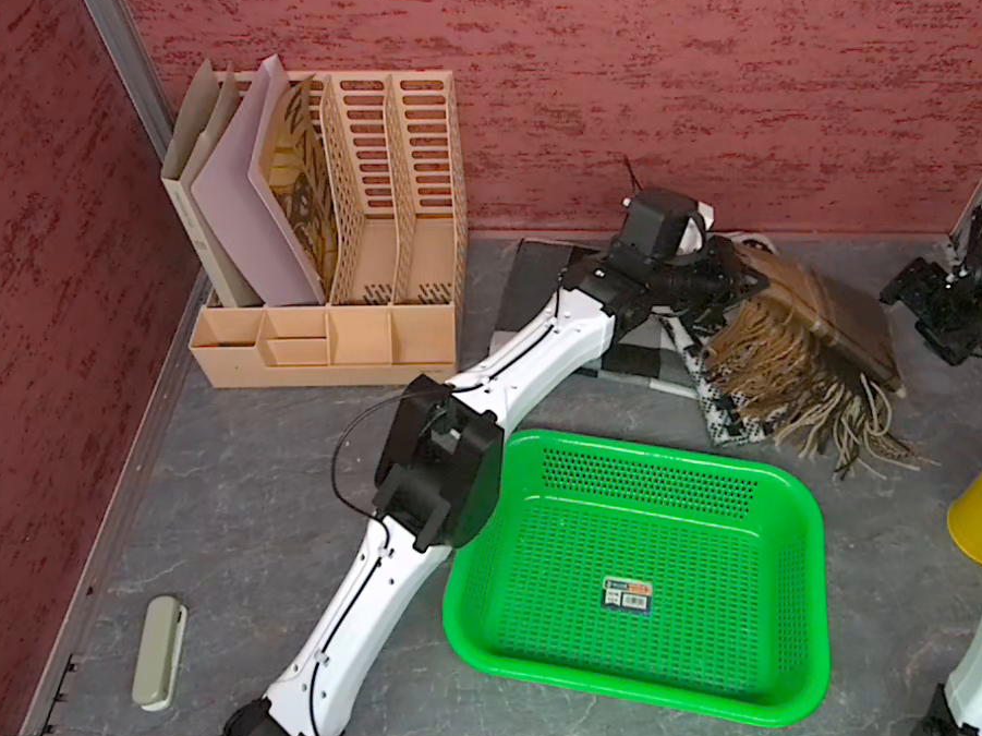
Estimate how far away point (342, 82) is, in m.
1.049
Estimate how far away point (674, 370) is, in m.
1.047
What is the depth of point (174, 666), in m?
0.821
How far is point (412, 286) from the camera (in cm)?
115.8
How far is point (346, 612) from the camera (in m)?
0.658
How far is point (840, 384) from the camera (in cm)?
95.8
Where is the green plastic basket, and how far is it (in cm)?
(685, 582), 88.6 cm
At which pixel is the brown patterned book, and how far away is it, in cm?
(308, 167), 106.2 cm
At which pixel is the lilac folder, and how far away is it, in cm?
(233, 210), 92.2 cm
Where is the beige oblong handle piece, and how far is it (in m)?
(159, 643), 0.811 m
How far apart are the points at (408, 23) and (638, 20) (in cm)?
28.8
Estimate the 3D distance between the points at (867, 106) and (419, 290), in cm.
68.0
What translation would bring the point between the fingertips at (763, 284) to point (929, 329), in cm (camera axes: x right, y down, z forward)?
19.9, 5.5, 0.4
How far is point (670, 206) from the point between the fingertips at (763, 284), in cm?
21.7
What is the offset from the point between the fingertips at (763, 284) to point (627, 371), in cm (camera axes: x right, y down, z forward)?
-15.2, 11.2, 11.2
